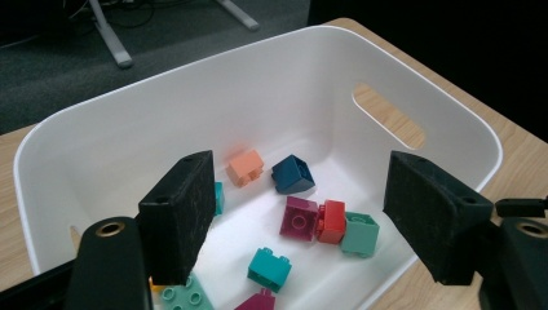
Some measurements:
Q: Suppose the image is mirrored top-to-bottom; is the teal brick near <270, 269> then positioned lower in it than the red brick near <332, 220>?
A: no
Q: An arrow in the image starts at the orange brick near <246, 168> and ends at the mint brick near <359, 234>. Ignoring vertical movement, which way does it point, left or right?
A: right
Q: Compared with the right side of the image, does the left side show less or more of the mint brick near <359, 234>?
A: less
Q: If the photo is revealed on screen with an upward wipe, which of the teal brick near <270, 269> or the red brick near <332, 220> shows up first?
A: the teal brick
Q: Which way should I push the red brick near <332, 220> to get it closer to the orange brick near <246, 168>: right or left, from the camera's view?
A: left
